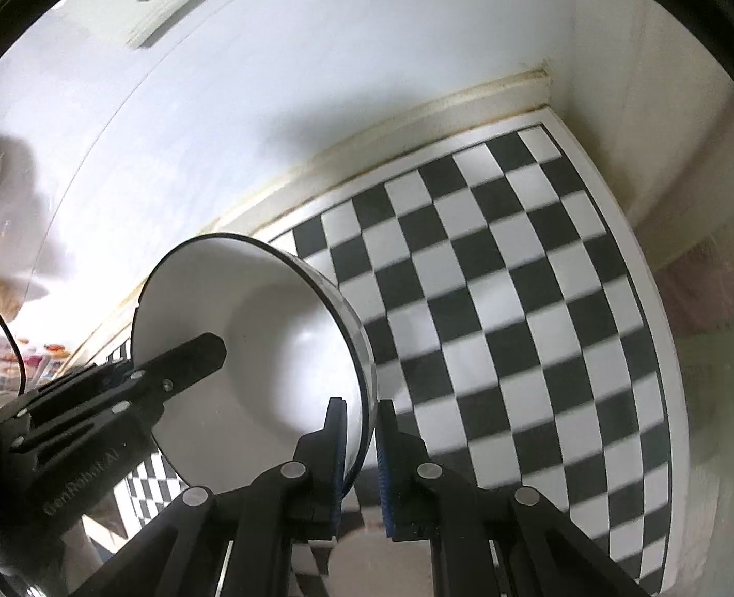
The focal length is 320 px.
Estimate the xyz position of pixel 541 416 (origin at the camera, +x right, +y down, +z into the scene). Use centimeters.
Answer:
(14.0, 9.1, 21.6)

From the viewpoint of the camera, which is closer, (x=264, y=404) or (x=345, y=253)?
(x=264, y=404)

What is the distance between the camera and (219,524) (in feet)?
0.183

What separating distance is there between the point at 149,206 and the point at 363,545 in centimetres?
41.1

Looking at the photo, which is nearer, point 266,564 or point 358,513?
point 266,564

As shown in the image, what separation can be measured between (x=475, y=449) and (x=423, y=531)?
199 millimetres

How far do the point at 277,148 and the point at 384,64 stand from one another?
0.417ft

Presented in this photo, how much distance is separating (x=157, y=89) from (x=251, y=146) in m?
0.111

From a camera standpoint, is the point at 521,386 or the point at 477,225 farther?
the point at 477,225

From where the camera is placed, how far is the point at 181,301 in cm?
14.3

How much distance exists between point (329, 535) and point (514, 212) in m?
0.275

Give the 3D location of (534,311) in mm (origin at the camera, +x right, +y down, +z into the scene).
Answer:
(136, 9, 235)

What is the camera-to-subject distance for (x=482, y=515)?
0.059 m

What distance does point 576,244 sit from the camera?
22.8 centimetres

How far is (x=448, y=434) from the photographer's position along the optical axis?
242mm

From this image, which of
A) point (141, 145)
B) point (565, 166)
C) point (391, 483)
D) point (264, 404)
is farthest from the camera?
point (565, 166)

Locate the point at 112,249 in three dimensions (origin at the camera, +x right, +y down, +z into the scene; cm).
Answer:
(-31.6, -6.9, 30.3)

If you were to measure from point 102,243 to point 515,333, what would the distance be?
448 millimetres

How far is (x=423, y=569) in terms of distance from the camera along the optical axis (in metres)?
0.215

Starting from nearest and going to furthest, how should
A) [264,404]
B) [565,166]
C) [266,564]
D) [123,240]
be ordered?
[266,564] < [264,404] < [565,166] < [123,240]

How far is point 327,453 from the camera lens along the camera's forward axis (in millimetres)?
83

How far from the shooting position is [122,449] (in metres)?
0.083

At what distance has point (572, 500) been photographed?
0.186m
